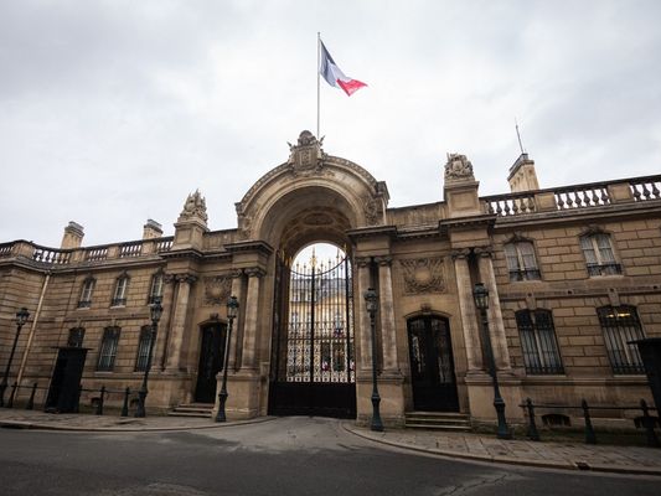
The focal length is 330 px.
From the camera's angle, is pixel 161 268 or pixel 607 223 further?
pixel 161 268

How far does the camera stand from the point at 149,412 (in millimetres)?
15601

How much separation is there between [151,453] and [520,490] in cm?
831

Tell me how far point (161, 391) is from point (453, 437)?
13169 millimetres

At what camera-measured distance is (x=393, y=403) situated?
12.9 m

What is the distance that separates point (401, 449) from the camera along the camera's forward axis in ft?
30.9

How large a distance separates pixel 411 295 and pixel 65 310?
69.1 feet

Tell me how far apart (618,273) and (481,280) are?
551 cm

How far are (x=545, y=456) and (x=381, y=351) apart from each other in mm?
6827

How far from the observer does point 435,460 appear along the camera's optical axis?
323 inches

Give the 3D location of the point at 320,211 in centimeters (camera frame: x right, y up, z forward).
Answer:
(-58, 218, 1948)

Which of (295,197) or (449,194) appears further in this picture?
(295,197)

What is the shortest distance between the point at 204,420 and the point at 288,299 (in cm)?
786

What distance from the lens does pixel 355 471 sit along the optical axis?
7.05m

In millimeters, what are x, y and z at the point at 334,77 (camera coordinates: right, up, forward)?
(215, 9546, 18371)

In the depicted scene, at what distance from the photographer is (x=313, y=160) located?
17.8 meters

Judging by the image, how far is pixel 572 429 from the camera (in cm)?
1195

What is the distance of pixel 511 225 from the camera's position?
14.9 m

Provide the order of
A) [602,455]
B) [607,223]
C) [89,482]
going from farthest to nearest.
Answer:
[607,223] > [602,455] > [89,482]

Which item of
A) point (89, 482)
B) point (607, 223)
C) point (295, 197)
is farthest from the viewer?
point (295, 197)

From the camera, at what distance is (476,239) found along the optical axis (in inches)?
560

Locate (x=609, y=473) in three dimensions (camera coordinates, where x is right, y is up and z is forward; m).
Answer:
(6.33, -5.10, 7.44)
